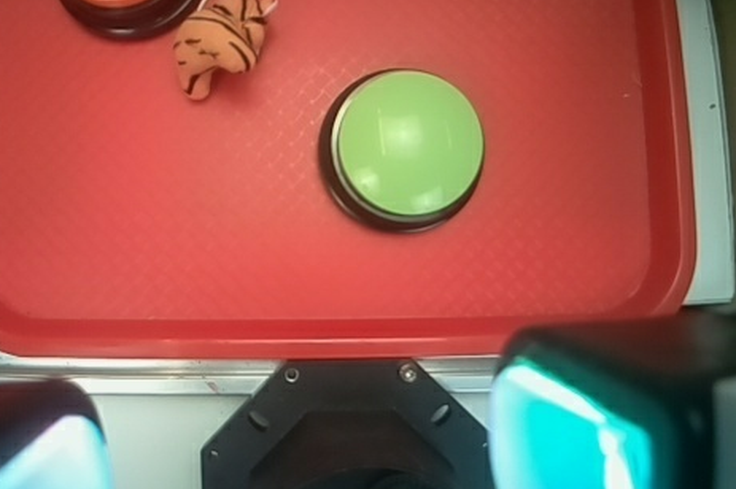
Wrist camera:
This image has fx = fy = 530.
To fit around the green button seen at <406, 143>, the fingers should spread 73 mm.
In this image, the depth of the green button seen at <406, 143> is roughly 250 mm.
